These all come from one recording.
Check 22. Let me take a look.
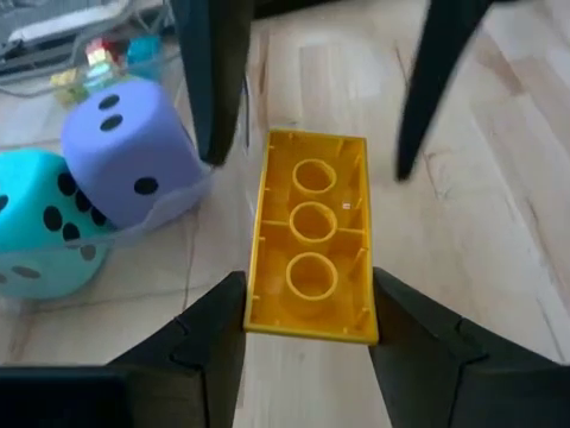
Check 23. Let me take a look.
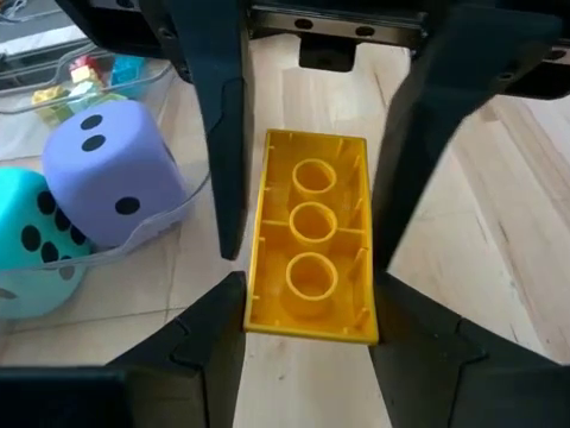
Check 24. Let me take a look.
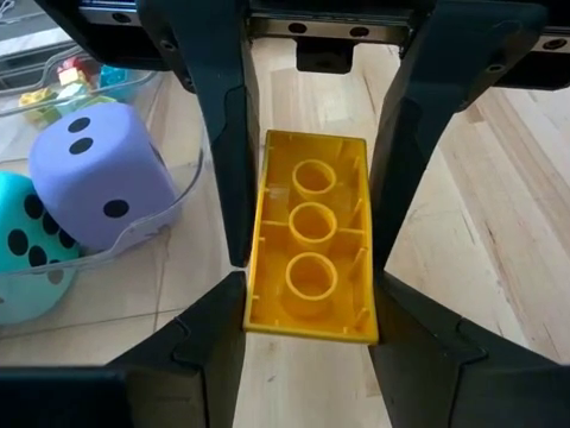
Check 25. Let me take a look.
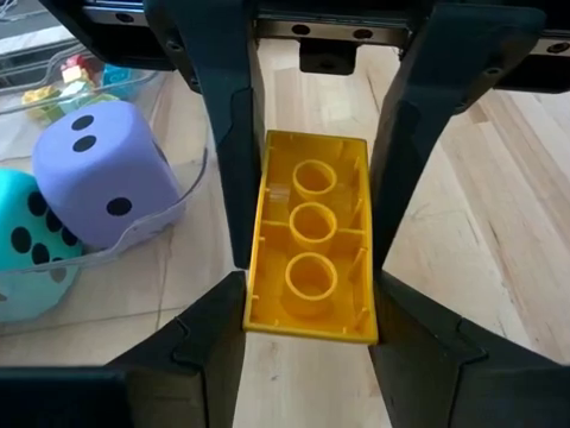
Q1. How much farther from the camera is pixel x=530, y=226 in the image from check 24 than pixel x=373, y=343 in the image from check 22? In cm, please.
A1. 16.6cm

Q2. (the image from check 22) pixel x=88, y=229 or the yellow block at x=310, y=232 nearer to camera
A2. the yellow block at x=310, y=232

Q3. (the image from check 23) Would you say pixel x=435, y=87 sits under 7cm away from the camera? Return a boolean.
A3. false

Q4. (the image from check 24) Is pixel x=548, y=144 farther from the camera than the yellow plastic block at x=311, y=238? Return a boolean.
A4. true

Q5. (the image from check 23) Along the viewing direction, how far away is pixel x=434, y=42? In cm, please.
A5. 10.9cm

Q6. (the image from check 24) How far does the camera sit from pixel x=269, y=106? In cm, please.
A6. 38.7cm

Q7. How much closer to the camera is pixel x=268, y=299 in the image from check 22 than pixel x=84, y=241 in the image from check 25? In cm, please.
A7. 18.0cm

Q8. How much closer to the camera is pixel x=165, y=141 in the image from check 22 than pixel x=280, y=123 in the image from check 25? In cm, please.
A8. 11.3cm

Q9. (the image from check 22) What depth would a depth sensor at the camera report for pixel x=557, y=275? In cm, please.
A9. 21.9cm

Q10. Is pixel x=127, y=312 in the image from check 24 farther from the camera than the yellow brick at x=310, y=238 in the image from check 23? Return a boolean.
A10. true

